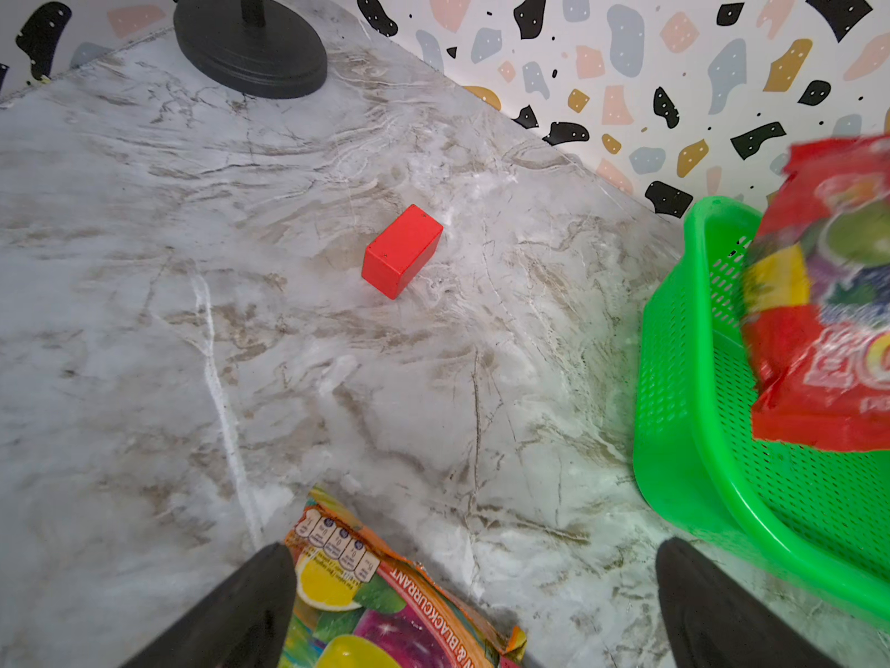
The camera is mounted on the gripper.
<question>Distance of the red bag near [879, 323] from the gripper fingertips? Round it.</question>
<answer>22 centimetres</answer>
